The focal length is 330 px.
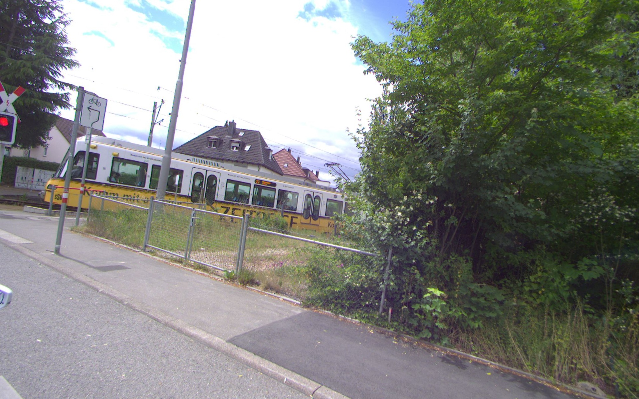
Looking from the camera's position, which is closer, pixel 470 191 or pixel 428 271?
pixel 428 271

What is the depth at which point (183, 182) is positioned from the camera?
56.5ft

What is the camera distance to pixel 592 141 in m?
4.43

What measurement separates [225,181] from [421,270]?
719 inches

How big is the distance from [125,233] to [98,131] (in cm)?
294

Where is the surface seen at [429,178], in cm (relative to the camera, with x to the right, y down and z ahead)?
(151, -40, 459)

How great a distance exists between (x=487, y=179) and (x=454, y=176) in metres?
0.39

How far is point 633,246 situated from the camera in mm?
4448

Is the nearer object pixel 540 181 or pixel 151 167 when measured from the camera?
pixel 540 181

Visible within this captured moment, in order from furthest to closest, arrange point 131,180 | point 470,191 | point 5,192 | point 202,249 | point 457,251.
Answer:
1. point 5,192
2. point 131,180
3. point 202,249
4. point 457,251
5. point 470,191

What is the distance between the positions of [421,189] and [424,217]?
1.25 feet

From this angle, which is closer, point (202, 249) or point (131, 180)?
point (202, 249)

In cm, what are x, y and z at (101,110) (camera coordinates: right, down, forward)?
(-433, -186, 647)

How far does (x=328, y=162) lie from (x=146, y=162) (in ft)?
40.3

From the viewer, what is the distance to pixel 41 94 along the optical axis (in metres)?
21.7

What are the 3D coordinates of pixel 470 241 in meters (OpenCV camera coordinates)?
(2.51, 0.53, 5.51)

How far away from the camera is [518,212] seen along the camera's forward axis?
3985 mm

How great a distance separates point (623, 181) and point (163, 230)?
10350mm

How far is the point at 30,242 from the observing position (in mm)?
6935

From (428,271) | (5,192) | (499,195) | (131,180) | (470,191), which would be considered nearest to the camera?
(499,195)

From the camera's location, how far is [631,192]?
4374 millimetres

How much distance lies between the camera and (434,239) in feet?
15.2

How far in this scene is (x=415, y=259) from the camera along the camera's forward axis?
170 inches
